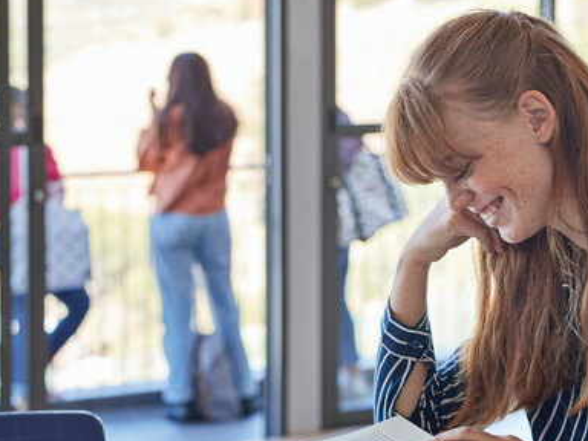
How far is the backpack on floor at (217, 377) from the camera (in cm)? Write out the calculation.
Opposite edges: (202, 334), (223, 421)
True size ≈ 36.7 cm
Apparent size = √((223 − 202)² + (421 − 334)²) = 89 px
Focal length ≈ 1090 px
Distance from the camera = focal length × true size / apparent size = 1090 × 36.7 / 89 = 449.5 cm
